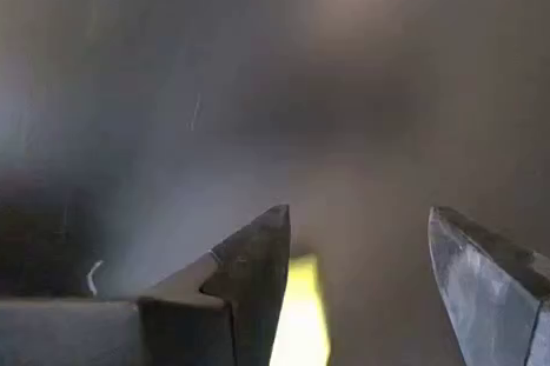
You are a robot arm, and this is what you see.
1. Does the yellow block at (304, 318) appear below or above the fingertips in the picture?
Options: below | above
below
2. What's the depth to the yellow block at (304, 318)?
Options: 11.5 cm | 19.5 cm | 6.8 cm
19.5 cm
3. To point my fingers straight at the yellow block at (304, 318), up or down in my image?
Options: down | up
down
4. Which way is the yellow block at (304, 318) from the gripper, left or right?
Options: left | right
left
